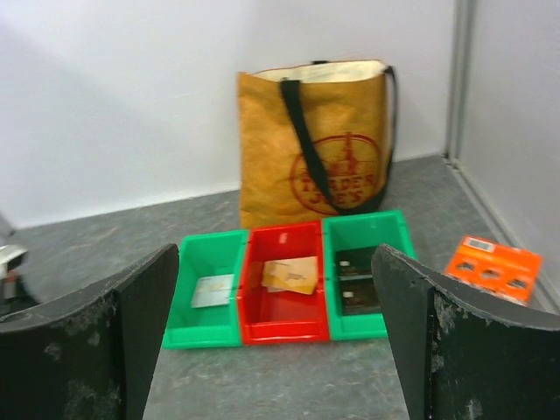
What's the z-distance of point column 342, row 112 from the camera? ~49.1 cm
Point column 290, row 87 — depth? ~47.2 cm
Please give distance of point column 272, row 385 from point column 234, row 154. ~51.9 cm
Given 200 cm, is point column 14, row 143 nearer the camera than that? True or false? true
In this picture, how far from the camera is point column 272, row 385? ~44.0 cm
